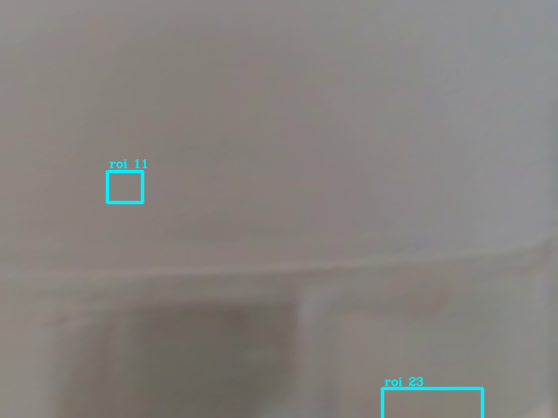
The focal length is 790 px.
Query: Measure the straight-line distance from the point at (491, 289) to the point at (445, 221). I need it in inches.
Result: The real-world distance between the point at (491, 289) and the point at (445, 221) is approximately 0.4 inches.
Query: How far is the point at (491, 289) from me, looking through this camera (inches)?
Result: The distance between the camera and the point at (491, 289) comes out to 3.8 inches.
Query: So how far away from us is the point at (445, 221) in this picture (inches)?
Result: The distance between the lens and the point at (445, 221) is 3.7 inches.
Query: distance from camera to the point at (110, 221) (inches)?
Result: From the lens, the point at (110, 221) is about 3.2 inches away.
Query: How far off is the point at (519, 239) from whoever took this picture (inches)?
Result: The point at (519, 239) is at a depth of 3.8 inches.
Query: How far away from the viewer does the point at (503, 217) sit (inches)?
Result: The z-distance from the camera to the point at (503, 217) is 3.8 inches.
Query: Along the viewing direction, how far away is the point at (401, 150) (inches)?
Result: The camera sees the point at (401, 150) at a depth of 3.6 inches.
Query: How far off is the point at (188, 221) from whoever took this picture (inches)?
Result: Along the camera's viewing axis, the point at (188, 221) is 3.2 inches out.
